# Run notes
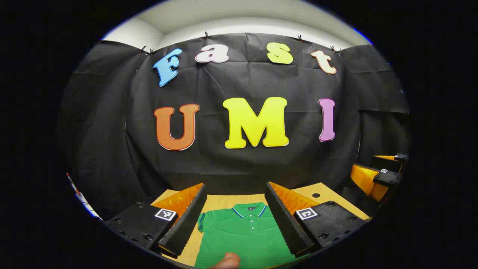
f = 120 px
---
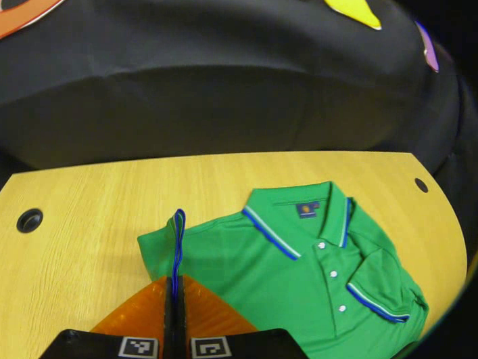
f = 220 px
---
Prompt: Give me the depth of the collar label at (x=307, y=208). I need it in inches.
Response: Roughly 11.8 inches.

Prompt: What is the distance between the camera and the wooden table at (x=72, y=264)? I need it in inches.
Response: 7.0 inches.

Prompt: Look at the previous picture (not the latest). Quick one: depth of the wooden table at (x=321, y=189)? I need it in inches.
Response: The camera is 21.3 inches from the wooden table at (x=321, y=189).

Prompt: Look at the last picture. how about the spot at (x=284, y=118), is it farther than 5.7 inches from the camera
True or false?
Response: true

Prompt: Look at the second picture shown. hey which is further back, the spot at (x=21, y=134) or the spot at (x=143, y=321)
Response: The spot at (x=21, y=134), it's more distant.

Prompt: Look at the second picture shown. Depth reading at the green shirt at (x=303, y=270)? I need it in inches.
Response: The green shirt at (x=303, y=270) sits about 8.9 inches away.

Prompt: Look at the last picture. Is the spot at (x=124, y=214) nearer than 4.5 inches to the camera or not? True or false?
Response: false

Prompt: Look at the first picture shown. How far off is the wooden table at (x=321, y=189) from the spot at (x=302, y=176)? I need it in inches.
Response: About 6.7 inches.

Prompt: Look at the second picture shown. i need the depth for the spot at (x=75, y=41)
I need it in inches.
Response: I'd say 6.5 inches.

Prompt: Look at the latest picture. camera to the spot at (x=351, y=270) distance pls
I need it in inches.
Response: Approximately 9.0 inches.

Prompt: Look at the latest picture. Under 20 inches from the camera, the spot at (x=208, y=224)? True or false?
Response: true

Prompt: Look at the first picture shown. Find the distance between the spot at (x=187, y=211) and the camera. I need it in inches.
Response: It's about 3.0 inches away.

